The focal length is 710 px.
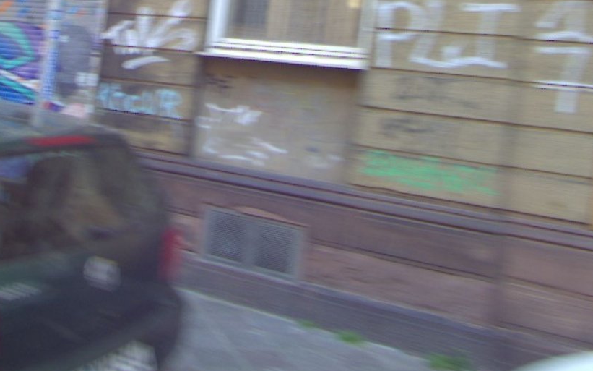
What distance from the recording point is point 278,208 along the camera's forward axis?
5.37m

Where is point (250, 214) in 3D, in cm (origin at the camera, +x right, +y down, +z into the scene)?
(-35, 21, 544)

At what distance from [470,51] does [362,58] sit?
0.79m

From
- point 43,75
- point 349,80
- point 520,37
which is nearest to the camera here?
point 520,37

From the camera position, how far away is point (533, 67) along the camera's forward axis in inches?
195

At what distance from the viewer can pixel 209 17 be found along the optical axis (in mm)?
5674

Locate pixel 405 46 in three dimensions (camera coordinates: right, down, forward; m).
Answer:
(0.74, -0.93, 5.10)

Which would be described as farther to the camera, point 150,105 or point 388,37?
point 150,105

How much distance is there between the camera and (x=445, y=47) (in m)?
5.03

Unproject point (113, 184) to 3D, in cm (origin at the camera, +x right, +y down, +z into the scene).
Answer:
(-73, 0, 280)

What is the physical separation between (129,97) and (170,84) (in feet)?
1.33

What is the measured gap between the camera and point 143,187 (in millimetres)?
3070

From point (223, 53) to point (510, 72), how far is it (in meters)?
2.17

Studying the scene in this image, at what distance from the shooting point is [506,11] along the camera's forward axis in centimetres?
490

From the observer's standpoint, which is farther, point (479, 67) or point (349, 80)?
point (349, 80)

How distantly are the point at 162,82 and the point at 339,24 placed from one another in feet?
5.06

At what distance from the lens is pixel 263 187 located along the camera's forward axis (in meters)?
5.40

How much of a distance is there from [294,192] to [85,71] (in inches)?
90.0

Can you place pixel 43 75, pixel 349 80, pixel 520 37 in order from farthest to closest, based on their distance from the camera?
pixel 43 75
pixel 349 80
pixel 520 37

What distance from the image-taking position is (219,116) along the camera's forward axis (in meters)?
5.73

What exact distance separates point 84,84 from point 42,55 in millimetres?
641

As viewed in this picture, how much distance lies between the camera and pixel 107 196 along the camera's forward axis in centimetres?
303
